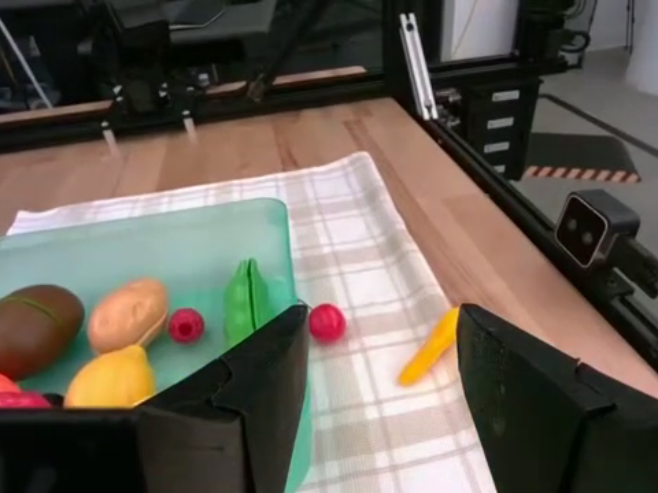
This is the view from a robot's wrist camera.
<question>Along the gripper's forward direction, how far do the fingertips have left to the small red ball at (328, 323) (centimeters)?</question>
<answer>about 15.9 cm</answer>
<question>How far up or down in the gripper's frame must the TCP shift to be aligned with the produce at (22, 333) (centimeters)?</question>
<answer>down 8.0 cm</answer>
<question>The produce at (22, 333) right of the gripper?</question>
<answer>no</answer>
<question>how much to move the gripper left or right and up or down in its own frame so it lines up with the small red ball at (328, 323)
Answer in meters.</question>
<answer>left 0.022 m, then down 0.088 m</answer>
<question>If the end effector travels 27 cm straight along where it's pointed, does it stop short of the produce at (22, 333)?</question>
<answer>no</answer>
